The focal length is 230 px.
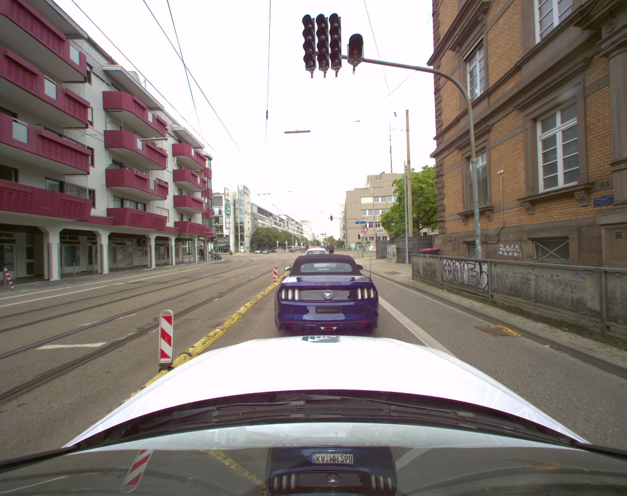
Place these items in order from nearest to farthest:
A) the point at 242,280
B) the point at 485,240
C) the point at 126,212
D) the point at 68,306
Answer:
1. the point at 68,306
2. the point at 485,240
3. the point at 242,280
4. the point at 126,212

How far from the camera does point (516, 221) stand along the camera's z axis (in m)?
7.84

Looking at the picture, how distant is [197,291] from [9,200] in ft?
33.1

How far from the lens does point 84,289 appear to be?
10266 mm

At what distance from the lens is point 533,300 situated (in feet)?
14.3

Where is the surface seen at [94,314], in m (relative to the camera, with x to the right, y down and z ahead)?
(-5.56, 1.68, 5.85)

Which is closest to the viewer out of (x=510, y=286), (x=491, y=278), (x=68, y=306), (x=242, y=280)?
(x=510, y=286)

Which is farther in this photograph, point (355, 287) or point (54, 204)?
point (54, 204)

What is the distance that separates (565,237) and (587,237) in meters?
0.47

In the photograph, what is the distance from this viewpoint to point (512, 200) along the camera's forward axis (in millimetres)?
7965

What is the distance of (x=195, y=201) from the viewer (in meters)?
26.4

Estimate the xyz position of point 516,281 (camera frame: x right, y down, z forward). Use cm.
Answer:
(398, 70, 471)

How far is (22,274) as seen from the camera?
15053mm

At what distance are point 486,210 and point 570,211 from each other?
2.76 metres

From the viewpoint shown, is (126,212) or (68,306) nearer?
(68,306)

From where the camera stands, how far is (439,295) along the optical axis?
6666 mm

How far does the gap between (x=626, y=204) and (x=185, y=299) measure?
11043 millimetres

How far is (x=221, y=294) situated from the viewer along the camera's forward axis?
315 inches

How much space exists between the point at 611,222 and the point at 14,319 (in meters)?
13.8

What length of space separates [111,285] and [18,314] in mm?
5522

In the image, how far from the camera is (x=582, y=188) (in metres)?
5.82

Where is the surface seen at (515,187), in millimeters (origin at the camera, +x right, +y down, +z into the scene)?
(6610, -1938, 7853)

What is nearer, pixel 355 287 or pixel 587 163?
pixel 355 287
